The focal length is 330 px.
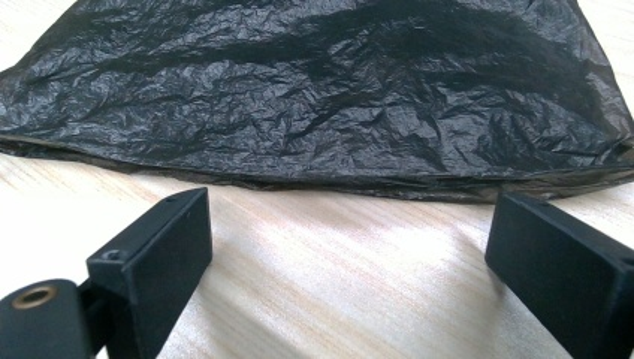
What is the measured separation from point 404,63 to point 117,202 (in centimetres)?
13.8

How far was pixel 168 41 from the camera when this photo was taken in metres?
0.15

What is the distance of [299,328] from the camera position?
0.11 m

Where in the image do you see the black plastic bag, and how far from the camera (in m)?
[329, 96], 0.132 m

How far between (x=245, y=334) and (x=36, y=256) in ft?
0.31

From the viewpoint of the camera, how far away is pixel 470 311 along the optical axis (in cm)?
11.3

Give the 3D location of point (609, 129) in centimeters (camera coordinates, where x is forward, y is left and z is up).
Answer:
(12.0, -10.9, 1.9)

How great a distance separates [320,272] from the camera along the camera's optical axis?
12.1 centimetres

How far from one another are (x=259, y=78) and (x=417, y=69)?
0.218ft

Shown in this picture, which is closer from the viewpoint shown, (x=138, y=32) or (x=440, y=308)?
(x=440, y=308)

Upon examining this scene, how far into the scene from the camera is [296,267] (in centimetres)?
12.3

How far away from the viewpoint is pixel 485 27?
0.487 feet

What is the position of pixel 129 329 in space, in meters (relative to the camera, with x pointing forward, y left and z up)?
(0.060, 0.035, -0.028)

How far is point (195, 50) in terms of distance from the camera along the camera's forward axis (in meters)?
0.15

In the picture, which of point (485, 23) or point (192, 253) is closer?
point (192, 253)

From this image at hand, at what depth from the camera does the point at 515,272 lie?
8.4 centimetres

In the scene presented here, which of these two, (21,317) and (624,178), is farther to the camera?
(624,178)

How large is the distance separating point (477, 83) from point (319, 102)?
64mm
